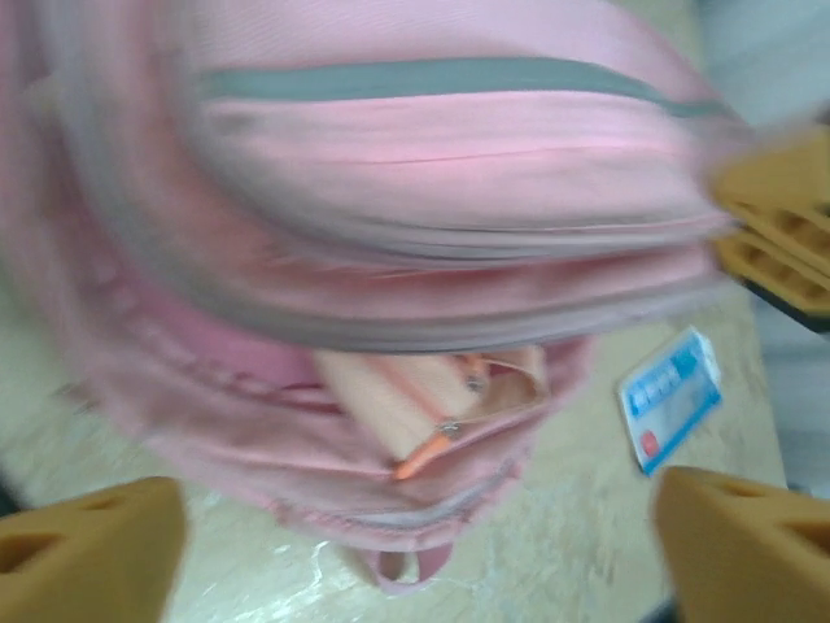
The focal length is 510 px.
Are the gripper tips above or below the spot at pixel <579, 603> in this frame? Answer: above
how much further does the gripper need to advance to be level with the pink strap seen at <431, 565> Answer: 131 mm
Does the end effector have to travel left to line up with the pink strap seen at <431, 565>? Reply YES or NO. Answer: NO
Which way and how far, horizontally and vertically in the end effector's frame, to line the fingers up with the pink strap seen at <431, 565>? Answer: right 11 mm, then down 194 mm
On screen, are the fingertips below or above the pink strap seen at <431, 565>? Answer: above
